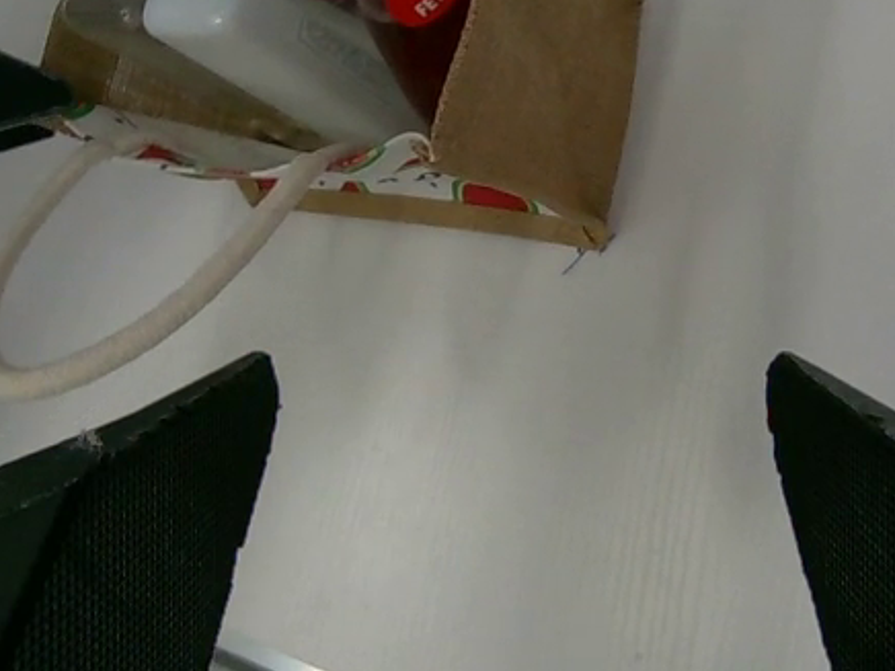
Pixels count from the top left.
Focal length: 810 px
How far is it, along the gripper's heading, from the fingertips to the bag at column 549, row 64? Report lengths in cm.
18.5 cm
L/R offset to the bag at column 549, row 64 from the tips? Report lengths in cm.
right by 0.9 cm
